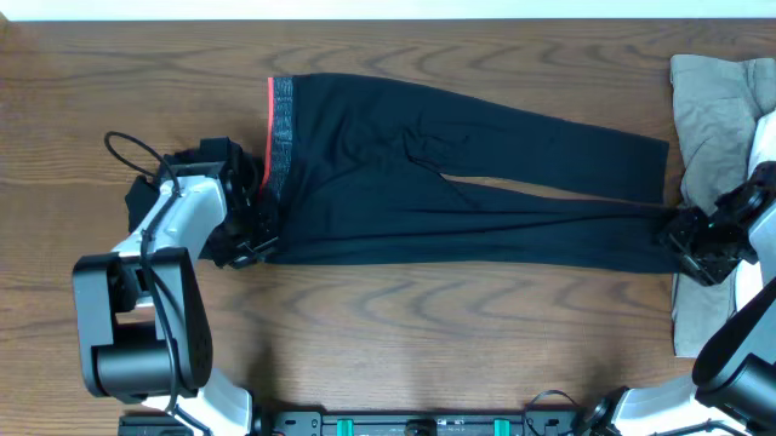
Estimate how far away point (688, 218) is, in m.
0.793
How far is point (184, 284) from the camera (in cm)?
46.9
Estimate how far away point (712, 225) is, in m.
0.747
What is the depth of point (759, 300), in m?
0.468
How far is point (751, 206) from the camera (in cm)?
63.4
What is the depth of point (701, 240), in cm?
75.8
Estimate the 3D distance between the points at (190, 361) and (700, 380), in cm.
44.1
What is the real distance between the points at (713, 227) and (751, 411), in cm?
34.3
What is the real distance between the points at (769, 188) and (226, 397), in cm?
66.9
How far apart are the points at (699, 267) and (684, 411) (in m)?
0.307
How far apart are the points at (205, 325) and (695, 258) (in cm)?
66.2
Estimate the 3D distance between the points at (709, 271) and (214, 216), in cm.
67.3
